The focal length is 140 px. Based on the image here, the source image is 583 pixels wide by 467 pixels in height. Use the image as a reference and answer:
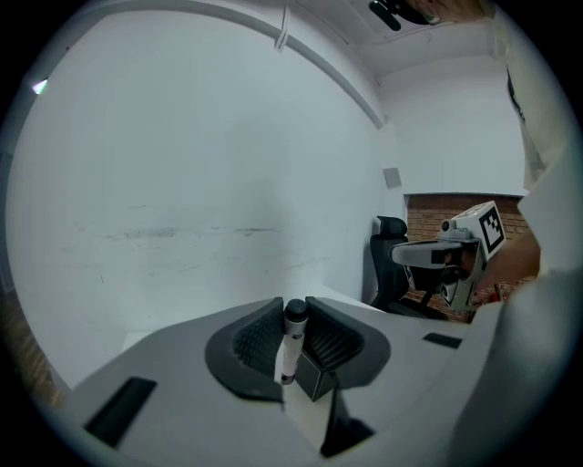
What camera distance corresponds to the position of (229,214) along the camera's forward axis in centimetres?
38.1

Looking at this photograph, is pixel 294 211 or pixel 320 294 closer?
pixel 294 211

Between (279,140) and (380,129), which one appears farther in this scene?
(380,129)

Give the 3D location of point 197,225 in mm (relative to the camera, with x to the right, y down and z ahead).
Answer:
(-256, -16, 330)

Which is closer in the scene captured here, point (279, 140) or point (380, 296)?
point (279, 140)

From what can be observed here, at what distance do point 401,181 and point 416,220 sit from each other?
456 mm

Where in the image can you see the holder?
(316, 378)

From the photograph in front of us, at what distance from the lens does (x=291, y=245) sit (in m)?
0.526

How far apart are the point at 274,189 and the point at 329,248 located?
39.8 cm

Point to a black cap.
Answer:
[296,308]

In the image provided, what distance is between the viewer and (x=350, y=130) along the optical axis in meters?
0.756

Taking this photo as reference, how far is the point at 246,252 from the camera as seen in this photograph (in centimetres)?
42.1

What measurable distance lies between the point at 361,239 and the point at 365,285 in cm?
43.9

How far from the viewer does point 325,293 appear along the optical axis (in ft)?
1.926

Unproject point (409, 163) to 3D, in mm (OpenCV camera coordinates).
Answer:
(1175, -680, 1043)

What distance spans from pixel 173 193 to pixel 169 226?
85mm

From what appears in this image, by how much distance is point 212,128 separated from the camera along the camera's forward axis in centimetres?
31.7

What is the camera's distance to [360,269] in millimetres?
922

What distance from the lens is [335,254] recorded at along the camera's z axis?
0.711 meters
